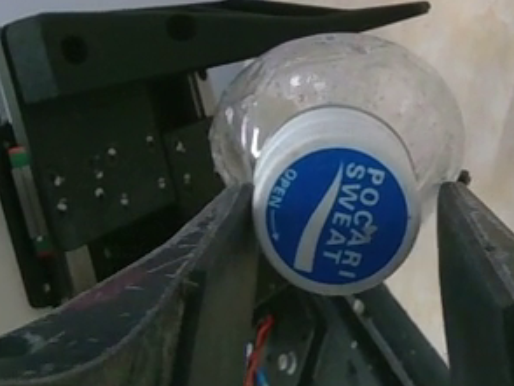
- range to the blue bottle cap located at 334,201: 129 mm
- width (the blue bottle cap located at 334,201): 28 mm
